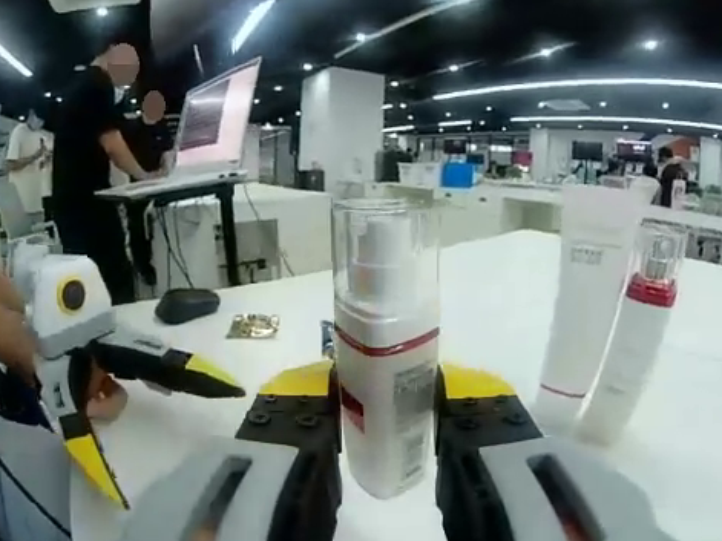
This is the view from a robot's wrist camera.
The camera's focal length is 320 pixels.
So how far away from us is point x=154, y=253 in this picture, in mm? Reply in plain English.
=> The distance from the camera to point x=154, y=253 is 1590mm.
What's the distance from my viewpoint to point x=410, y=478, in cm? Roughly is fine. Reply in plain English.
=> The z-distance from the camera to point x=410, y=478 is 11cm.
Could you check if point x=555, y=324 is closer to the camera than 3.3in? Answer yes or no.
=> No.
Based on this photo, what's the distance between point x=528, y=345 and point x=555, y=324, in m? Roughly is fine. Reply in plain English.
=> Point x=555, y=324 lies at a distance from point x=528, y=345 of about 0.14m.
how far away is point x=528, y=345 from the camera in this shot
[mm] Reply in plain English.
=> The distance between the lens and point x=528, y=345 is 330mm.
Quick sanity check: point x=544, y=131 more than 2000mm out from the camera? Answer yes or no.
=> Yes.
